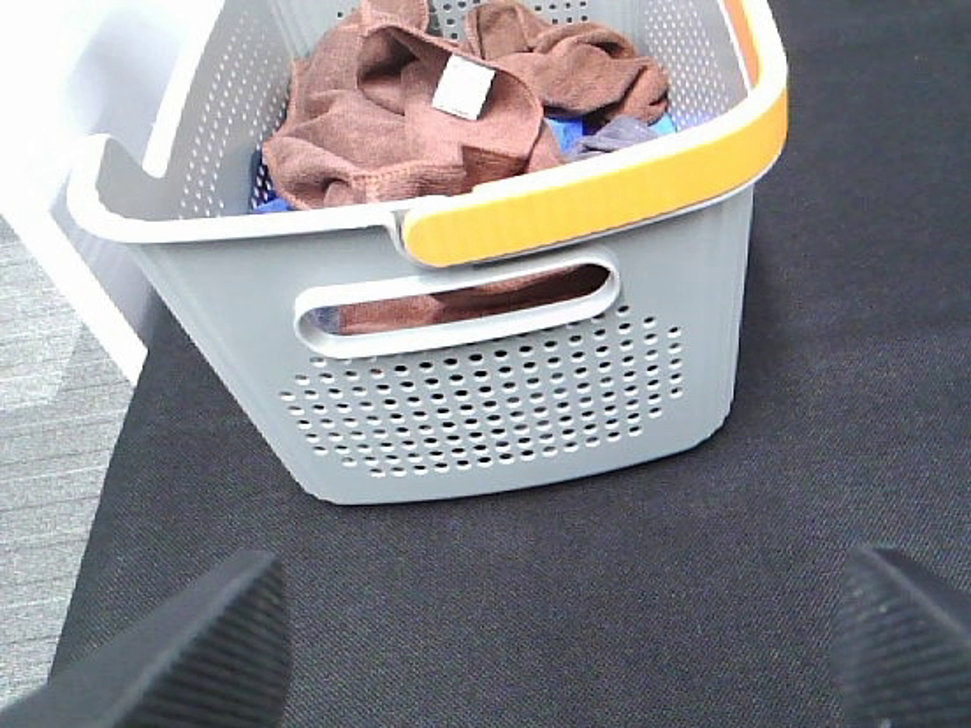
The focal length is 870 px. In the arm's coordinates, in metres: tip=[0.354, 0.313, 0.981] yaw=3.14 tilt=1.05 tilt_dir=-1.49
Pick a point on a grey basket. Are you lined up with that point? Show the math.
Grey basket: pixel (511, 396)
Spot straight below the gripper: below the image
Error right in the image ~ -0.040 m
Error up in the image ~ 0.178 m
Image right, in the arm's axes = (cos(yaw), sin(yaw)) = (cos(3.14), sin(3.14)) = (-1.000, 0.002)
Image up, in the arm's axes = (-sin(yaw), cos(yaw)) = (-0.002, -1.000)
Move = error right * image right + error up * image up = -0.040 * (-1.000, 0.002) + 0.178 * (-0.002, -1.000) = (0.040, -0.178) m
Target = tip + move = (0.354, 0.313) + (0.040, -0.178) = (0.394, 0.135) m
Length of the move = sqrt(0.040**2 + (-0.178)**2) = 0.182 m
Lined up (within 0.02 m)? 0.182 >= 0.02, so no
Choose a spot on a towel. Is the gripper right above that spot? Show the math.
Towel: pixel (396, 129)
Spot straight below the gripper: below the image
Error right in the image ~ -0.113 m
Error up in the image ~ 0.375 m
Image right, in the arm's axes = (cos(yaw), sin(yaw)) = (cos(3.14), sin(3.14)) = (-1.000, 0.002)
Image up, in the arm's axes = (-sin(yaw), cos(yaw)) = (-0.002, -1.000)
Move = error right * image right + error up * image up = -0.113 * (-1.000, 0.002) + 0.375 * (-0.002, -1.000) = (0.112, -0.375) m
Target = tip + move = (0.354, 0.313) + (0.112, -0.375) = (0.466, -0.062) m
Length of the move = sqrt(0.112**2 + (-0.375)**2) = 0.391 m
Lined up (within 0.02 m)? 0.391 >= 0.02, so no
